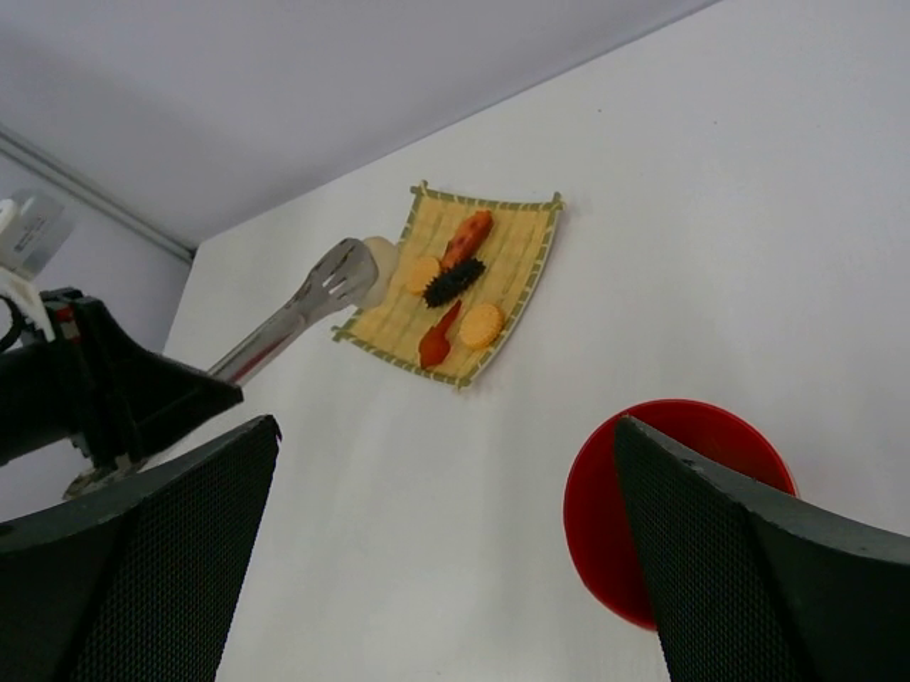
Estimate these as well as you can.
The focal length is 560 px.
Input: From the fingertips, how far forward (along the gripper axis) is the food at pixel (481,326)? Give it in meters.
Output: approximately 0.28 meters
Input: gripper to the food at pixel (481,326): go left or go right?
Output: right
